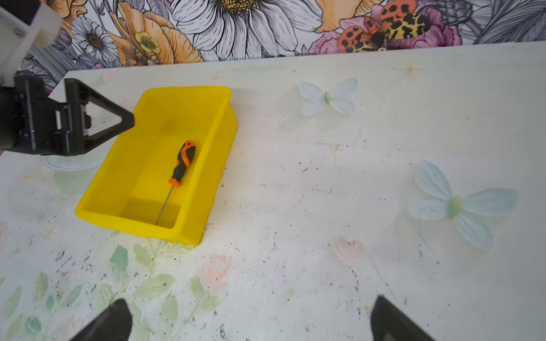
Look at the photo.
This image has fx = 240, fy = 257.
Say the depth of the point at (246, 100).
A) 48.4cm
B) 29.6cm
A
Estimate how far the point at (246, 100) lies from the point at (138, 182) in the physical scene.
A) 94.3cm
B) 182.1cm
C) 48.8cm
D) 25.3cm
D
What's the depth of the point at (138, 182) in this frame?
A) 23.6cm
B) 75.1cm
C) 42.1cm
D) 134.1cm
C
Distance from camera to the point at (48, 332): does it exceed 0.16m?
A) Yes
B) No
A
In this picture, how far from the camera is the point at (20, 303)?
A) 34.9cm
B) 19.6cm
A
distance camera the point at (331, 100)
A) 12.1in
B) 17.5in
B
